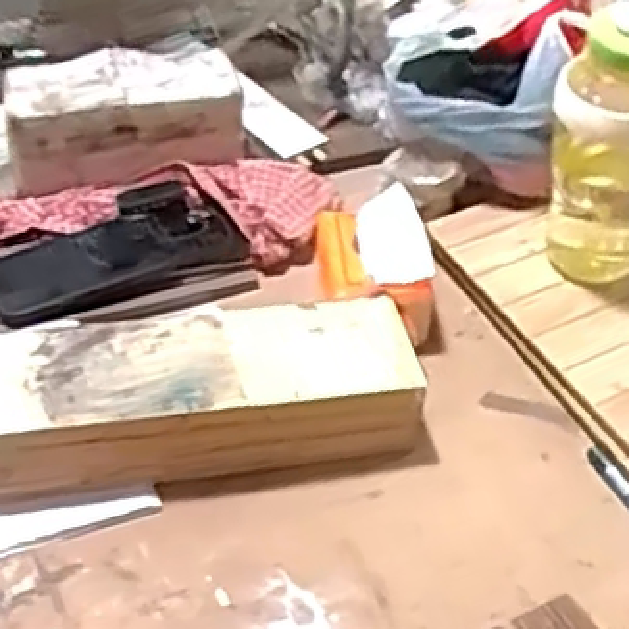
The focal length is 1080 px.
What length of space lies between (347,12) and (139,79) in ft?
0.86

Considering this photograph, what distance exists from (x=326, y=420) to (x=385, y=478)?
7.5cm

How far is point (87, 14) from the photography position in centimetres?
135.3

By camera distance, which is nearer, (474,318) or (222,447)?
(222,447)

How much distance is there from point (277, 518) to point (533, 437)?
0.750 ft

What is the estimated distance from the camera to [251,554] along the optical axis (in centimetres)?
79.7

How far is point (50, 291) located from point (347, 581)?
386 millimetres

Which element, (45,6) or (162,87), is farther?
(45,6)

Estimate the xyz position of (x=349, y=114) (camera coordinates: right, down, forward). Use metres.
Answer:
(0.039, -0.226, 1.239)

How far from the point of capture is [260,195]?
1.10 m

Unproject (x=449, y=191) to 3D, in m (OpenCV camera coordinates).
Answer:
(0.133, -0.121, 1.077)

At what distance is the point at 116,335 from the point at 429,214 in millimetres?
368

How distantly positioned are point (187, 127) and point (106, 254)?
6.79 inches

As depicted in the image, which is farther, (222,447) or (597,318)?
(597,318)

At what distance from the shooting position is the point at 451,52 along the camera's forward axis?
1.05 m

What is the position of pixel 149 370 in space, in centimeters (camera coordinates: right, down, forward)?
(-12.8, 4.3, 83.5)

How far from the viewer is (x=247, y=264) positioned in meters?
1.05

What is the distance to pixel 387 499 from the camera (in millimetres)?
856

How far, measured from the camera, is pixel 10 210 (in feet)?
3.50

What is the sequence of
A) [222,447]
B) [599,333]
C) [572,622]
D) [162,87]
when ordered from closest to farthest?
1. [572,622]
2. [222,447]
3. [599,333]
4. [162,87]

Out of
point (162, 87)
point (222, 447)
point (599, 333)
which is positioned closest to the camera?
point (222, 447)

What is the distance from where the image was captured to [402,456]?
87.5cm

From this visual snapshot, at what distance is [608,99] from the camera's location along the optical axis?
885 mm
